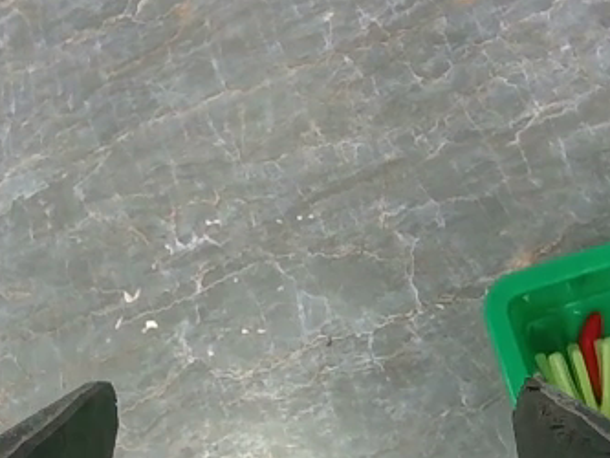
Q1. Please tell me the depth of the surface at [376, 446] as seen from the camera. Report lengths in inches. Roughly is fine.
A1. 16 in

Q2. Could you estimate how far the surface at [326, 114] is from the camera (inches)? Roughly is fine.
A2. 18 in

Q3. What distance is the surface at [6, 330] from the camera at (inches)? Roughly is fine.
A3. 19 in

